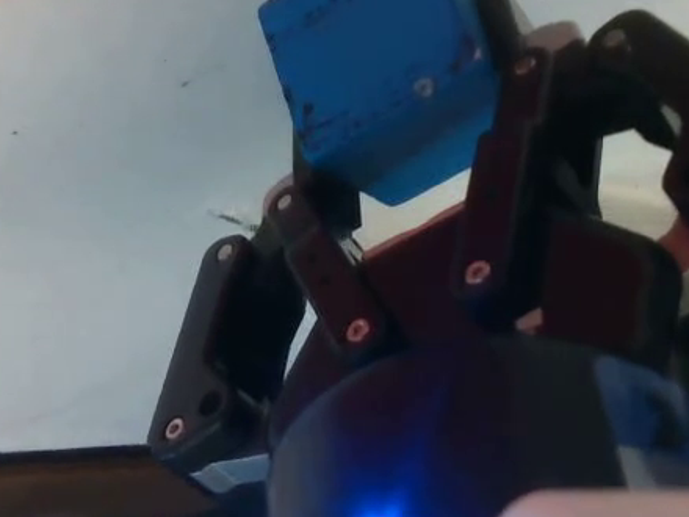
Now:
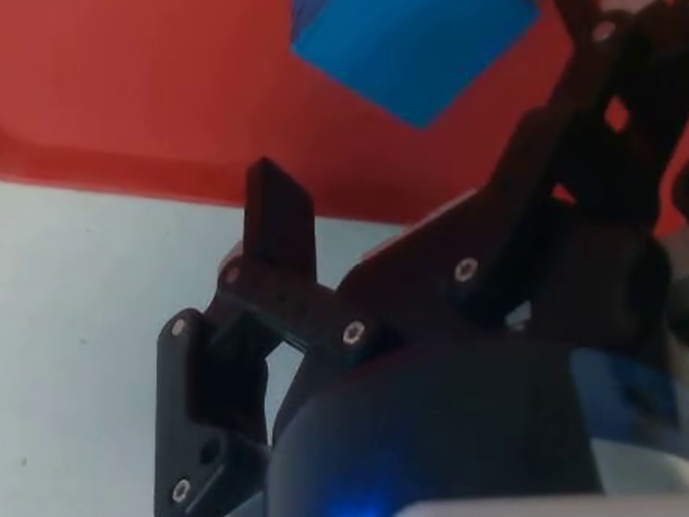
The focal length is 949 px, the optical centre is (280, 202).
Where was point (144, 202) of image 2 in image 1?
out of view
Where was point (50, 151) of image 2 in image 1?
out of view
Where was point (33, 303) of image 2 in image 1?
out of view
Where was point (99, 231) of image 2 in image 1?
out of view
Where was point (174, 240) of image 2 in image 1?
out of view
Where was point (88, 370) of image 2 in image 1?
out of view
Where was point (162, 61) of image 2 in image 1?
out of view
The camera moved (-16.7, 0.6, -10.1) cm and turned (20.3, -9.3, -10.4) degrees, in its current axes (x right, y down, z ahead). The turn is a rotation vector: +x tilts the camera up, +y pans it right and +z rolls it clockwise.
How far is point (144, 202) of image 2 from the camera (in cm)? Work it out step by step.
Same point in image 1: out of view, so can't triangulate
Estimated depth ≈ 37.7 cm
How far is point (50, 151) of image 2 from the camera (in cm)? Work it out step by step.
Same point in image 1: out of view, so can't triangulate
Estimated depth ≈ 35.3 cm
